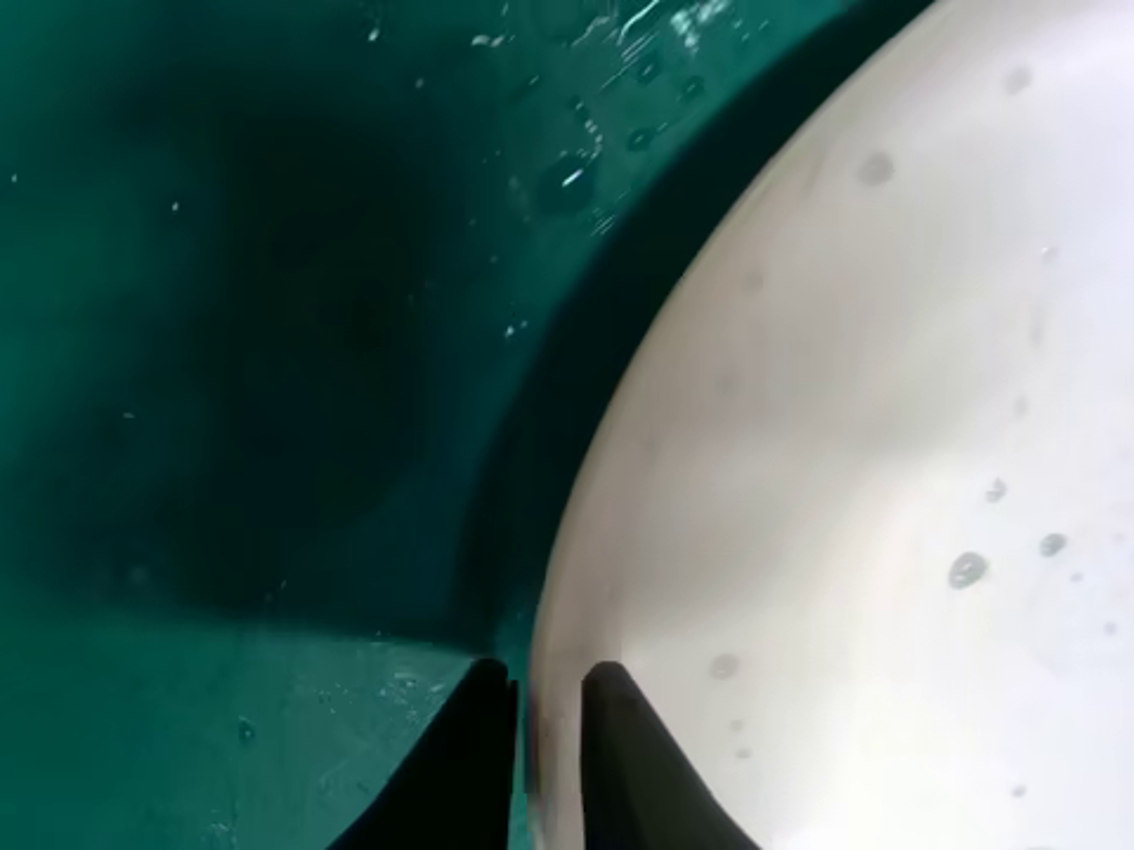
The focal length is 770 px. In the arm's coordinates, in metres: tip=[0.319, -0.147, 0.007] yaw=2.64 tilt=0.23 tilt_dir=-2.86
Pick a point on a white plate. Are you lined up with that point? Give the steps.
White plate: at (974, 338)
Where the gripper would land: (534, 671)
Gap right in the picture ≈ 0.057 m
Gap up in the picture ≈ 0.043 m
Picture right, in the arm's axes = (cos(yaw), sin(yaw)) = (cos(2.64), sin(2.64)) = (-0.877, 0.481)
Picture up, in the arm's axes = (-sin(yaw), cos(yaw)) = (-0.481, -0.877)
Move = gap right × picture right + gap up × picture up = 0.057 × (-0.877, 0.481) + 0.043 × (-0.481, -0.877) = (-0.071, -0.010) m
New position = tip + move = (0.319, -0.147) + (-0.071, -0.010) = (0.248, -0.157) m
Length of the move = √((-0.071)² + (-0.010)²) = 0.072 m
Lined up (within 0.02 m)? 0.072 ≥ 0.02, so no
